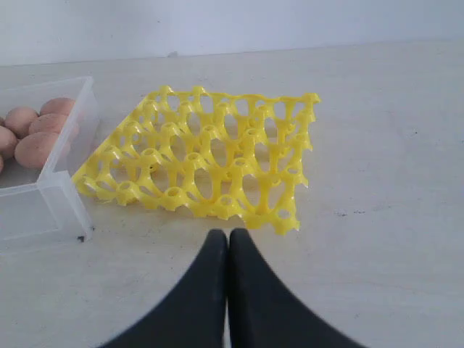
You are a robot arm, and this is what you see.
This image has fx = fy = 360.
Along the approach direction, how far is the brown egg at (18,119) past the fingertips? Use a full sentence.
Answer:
Ignoring sideways offset, the brown egg at (18,119) is ahead of the fingertips along the approach axis by 35.4 cm.
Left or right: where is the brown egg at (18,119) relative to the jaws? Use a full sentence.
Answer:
Measured against the claw, the brown egg at (18,119) lies left.
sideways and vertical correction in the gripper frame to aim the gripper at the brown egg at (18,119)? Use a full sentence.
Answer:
The alignment correction needed for the brown egg at (18,119) in gripper coordinates is 26.8 cm left and 4.3 cm down.
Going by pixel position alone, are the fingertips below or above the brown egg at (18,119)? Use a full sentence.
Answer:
The fingertips appear below the brown egg at (18,119) in the image.
